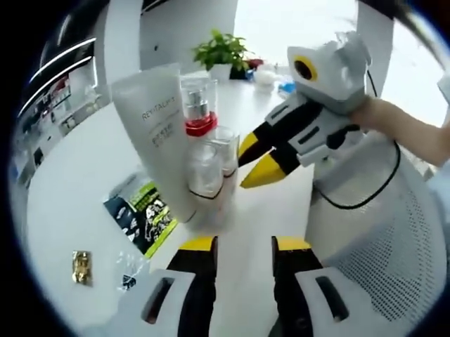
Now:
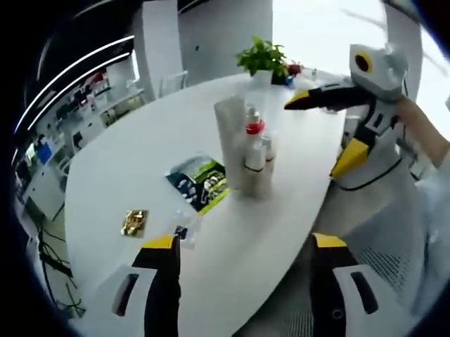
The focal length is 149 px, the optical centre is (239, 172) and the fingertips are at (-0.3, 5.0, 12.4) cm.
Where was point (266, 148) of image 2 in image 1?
[222, 158]
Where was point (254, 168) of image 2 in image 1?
[203, 195]
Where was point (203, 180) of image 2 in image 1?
[145, 207]
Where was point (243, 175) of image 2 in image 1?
[190, 202]
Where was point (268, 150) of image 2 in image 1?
[225, 161]
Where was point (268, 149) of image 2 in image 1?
[225, 159]
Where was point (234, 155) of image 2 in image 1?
[170, 176]
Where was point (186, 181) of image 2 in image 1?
[126, 209]
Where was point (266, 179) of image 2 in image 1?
[226, 202]
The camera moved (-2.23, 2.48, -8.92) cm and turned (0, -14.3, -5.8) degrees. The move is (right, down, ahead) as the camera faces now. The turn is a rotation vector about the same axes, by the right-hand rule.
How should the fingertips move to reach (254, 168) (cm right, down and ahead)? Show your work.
Match in image 1: (203, 195)
Lens distortion: small
Corrected for the turn = (203, 195) rotated by (0, 14.3, 5.8) degrees = (239, 193)
Parallax in y = 193 - 168 = 25 px
Pixels from centre = 193 - 172 = 21 px
Depth = (focal length * move down - pixels from centre * move ahead) / parallax = (149 * 2.48 - 21 * (-8.92)) / 25 = (369.52 - (-187.32)) / 25 = 556.84 / 25 = 22.3 cm
Right of the camera: about 2.4 cm
Down from the camera: about -0.6 cm
Offset = (right, down, depth) - fingertips = (2.4, -0.6, 22.3) - (-0.3, 5.0, 12.4) = (2.7, -5.6, 9.9) cm
Would the fingertips close on that exact spot? no
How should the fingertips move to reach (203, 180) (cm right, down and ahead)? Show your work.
Match in image 1: (145, 207)
Lens distortion: too large to triangulate
Depth: about 32.0 cm
Right of the camera = (x - centre x) * depth / focal length = (203 - 239) * 32.0 / 149 = -7.7 cm
Down from the camera = (y - centre y) * depth / focal length = (180 - 172) * 32.0 / 149 = 1.7 cm
Offset = (right, down, depth) - fingertips = (-7.7, 1.7, 32.0) - (-0.3, 5.0, 12.4) = (-7.4, -3.3, 19.6) cm
Would the fingertips close on that exact spot? no
